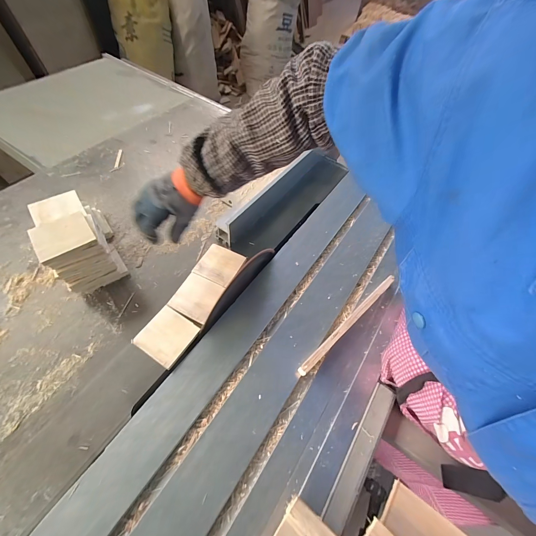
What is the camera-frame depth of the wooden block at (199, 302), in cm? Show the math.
Edges: (206, 279), (184, 316)
Actual size across the view ≈ 9.0 cm
Size in the image = √((206 − 184)² + (316 − 279)²) = 43 px
Focal length ≈ 260 px
Depth = focal length × actual size ÷ size in the image = 260 × 9.0 ÷ 43 = 54.4 cm
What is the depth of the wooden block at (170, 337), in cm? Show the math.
Edges: (182, 315), (149, 357)
Actual size across the view ≈ 10.1 cm
Size in the image = √((182 − 149)² + (357 − 315)²) = 53 px
Depth = focal length × actual size ÷ size in the image = 260 × 10.1 ÷ 53 = 49.5 cm
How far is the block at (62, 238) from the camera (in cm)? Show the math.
Edges: (33, 249), (88, 223)
Actual size across the view ≈ 11.1 cm
Size in the image = √((88 − 33)² + (249 − 223)²) = 61 px
Depth = focal length × actual size ÷ size in the image = 260 × 11.1 ÷ 61 = 47.3 cm
